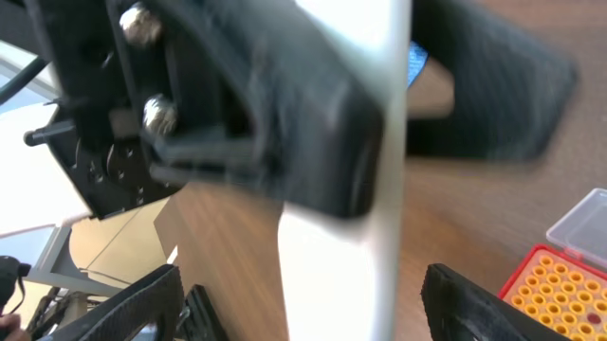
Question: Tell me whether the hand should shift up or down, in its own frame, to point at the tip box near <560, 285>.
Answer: down

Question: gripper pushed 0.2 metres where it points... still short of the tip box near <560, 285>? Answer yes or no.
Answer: no

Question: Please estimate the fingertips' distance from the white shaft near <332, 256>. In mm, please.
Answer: 37 millimetres

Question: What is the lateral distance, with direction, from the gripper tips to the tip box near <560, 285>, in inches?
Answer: right 7.2 inches

